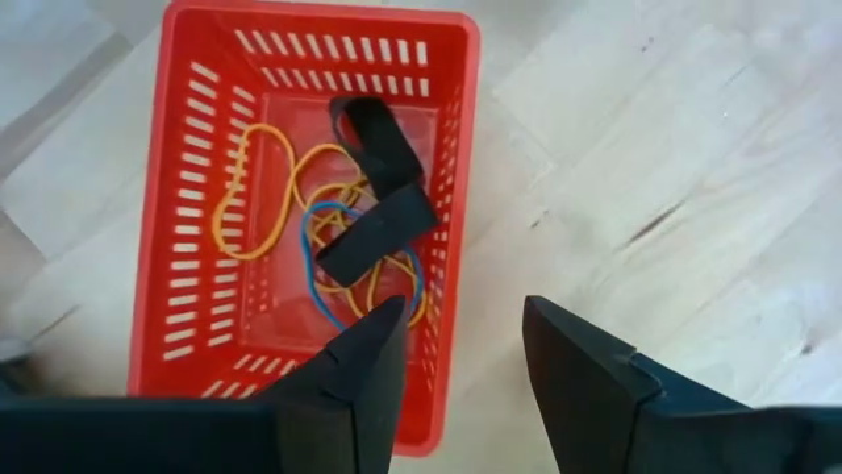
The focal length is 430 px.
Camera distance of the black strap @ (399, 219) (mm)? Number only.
166
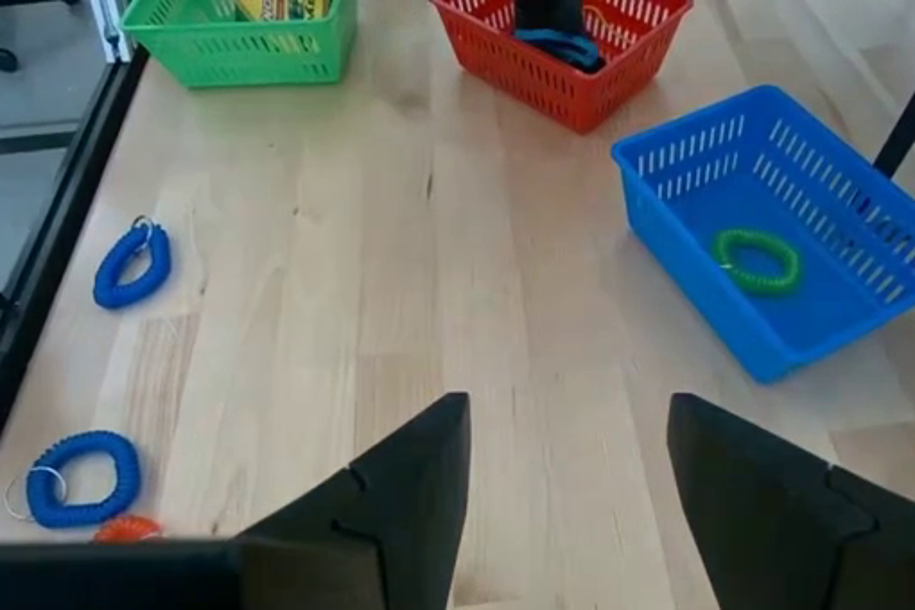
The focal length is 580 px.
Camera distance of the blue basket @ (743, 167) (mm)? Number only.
368
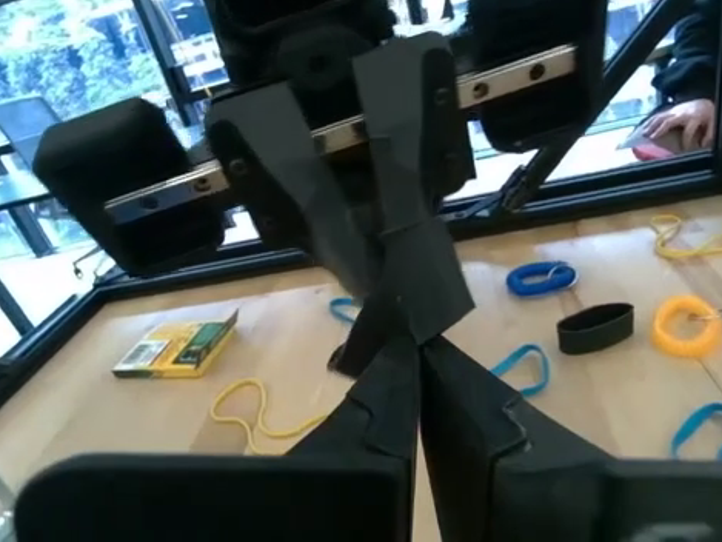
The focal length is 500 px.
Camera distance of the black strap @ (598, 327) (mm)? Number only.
339
